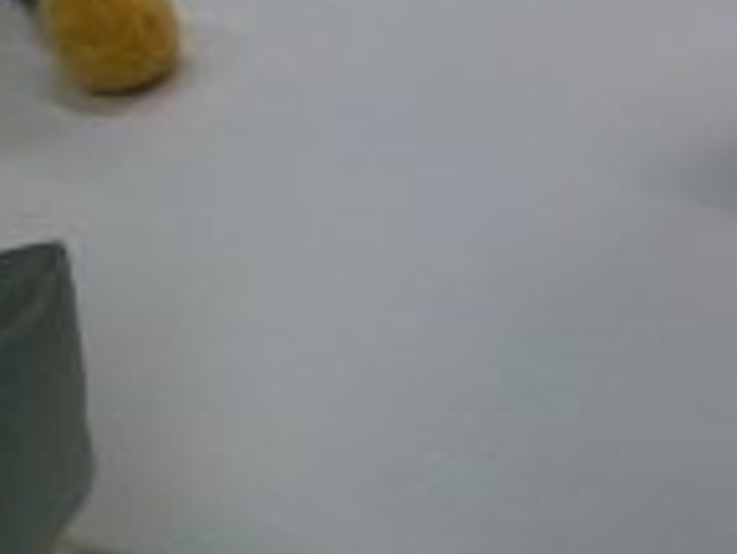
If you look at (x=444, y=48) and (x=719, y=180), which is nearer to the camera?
(x=719, y=180)

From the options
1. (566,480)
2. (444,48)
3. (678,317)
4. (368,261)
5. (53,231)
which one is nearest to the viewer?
(566,480)

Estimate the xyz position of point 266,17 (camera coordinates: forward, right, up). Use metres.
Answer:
(0.389, -0.034, 0.091)

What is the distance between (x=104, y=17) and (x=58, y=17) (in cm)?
1.5

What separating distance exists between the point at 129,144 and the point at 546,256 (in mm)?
136

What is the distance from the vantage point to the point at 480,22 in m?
0.364

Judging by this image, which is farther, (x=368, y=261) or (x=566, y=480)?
(x=368, y=261)

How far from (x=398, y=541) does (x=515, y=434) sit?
0.032 m

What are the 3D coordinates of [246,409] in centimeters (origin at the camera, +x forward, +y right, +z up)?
(23.4, -2.4, -2.7)

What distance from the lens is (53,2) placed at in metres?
0.348

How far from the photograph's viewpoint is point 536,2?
37.1 cm

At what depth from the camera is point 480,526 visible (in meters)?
0.199

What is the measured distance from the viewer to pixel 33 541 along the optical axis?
0.083 m

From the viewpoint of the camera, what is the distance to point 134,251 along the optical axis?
0.937 feet

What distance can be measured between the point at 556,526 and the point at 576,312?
58 millimetres

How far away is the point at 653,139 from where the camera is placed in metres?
0.291

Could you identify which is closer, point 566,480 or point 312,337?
point 566,480

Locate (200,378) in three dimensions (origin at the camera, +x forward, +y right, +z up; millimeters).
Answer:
(243, -34, -21)

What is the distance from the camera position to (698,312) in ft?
0.765

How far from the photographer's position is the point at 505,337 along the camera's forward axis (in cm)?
23.7

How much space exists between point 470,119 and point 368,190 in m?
0.042

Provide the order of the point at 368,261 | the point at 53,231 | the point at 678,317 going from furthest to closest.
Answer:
the point at 53,231
the point at 368,261
the point at 678,317

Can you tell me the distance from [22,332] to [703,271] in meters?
0.192
